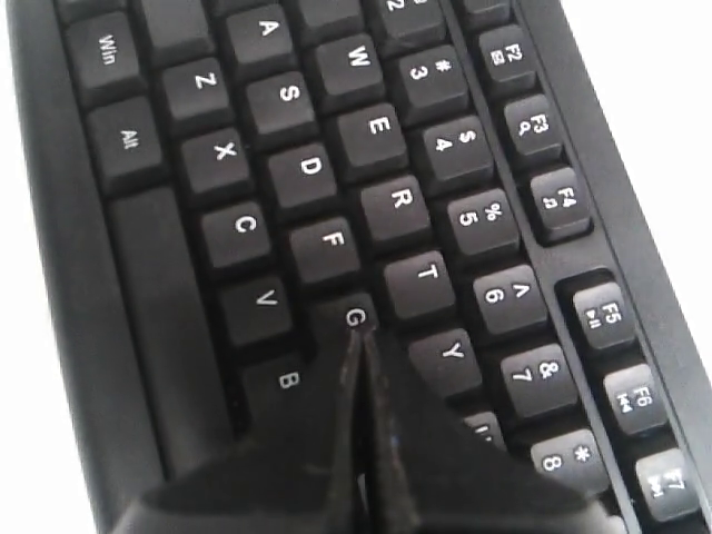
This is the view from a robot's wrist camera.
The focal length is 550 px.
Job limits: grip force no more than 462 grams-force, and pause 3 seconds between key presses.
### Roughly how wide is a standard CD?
About 12 centimetres

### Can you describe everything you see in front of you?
I see a black keyboard with white lettering, lying at an angle so that its letters appear turned sideways. My dark gripper is at the bottom of the view and covers some of the keys. The background around the keyboard is plain and very bright.

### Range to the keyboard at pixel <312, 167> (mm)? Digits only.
133

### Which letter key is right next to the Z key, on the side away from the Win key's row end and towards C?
The X key

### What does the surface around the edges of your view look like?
It is a plain, bright white surface.

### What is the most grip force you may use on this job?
462 grams-force

